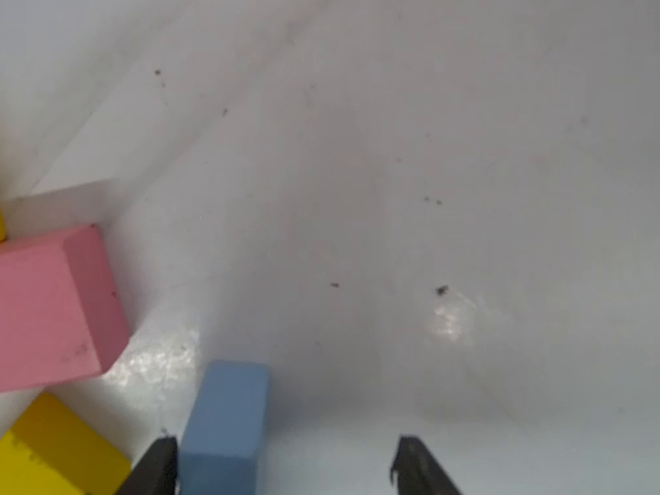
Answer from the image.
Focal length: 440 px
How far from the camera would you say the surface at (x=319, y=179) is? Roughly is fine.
97 millimeters

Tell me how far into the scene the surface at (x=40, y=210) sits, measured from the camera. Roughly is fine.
94 millimeters

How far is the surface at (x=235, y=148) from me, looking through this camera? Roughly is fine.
93 millimeters

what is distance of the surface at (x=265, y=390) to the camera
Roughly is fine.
101 millimeters

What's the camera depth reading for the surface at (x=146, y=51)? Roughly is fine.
86 millimeters

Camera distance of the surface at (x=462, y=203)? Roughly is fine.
100 millimeters

